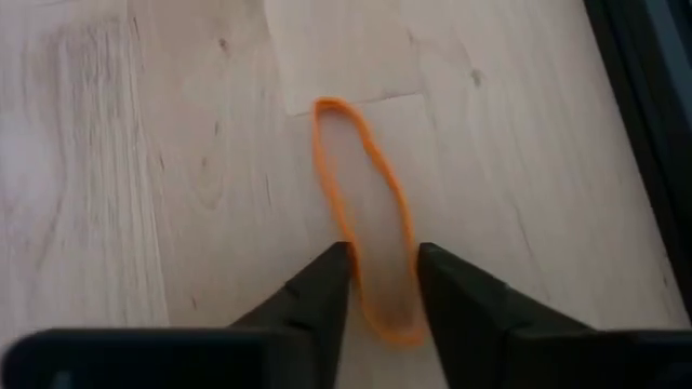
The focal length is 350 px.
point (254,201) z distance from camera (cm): 9
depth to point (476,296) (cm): 7
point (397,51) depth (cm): 10
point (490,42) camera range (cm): 10
